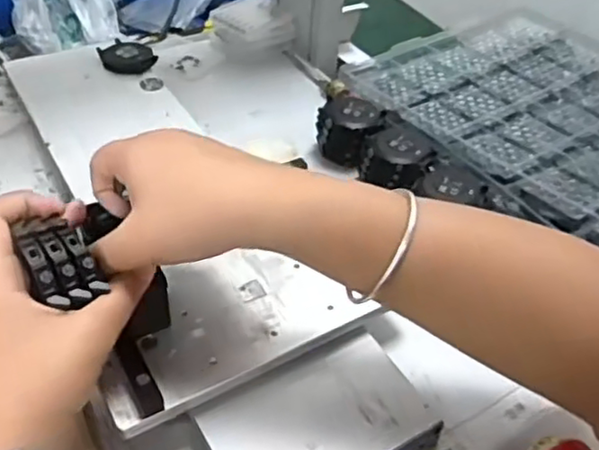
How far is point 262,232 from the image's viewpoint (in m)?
0.328

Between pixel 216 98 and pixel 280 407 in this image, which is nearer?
pixel 280 407

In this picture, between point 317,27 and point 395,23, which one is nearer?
point 317,27

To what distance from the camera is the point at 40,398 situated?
298 mm

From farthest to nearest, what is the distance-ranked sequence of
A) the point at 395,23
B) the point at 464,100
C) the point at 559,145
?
the point at 395,23 > the point at 464,100 > the point at 559,145

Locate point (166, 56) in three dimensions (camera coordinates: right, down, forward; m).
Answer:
(-0.139, -0.176, 0.685)

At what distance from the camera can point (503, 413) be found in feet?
1.358

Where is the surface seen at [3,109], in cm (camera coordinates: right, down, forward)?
(-27.1, -10.6, 60.7)

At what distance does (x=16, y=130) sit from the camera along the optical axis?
0.587 metres

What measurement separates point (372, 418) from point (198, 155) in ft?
0.584

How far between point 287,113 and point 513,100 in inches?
9.24

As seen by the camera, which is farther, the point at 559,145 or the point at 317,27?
the point at 317,27

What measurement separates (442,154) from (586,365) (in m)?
0.319

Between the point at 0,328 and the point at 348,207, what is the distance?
16.9 centimetres

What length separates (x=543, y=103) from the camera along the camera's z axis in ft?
2.171

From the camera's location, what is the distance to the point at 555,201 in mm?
529

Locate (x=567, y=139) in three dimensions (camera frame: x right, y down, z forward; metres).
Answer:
(0.255, -0.082, 0.615)

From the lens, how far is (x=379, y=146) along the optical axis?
0.525m

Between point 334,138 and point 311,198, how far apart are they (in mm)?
249

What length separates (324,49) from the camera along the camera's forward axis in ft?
2.239

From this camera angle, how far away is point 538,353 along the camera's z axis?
0.321 meters

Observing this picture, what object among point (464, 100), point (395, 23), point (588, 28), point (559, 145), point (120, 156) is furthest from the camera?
point (588, 28)

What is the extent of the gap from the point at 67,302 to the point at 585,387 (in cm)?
25.4
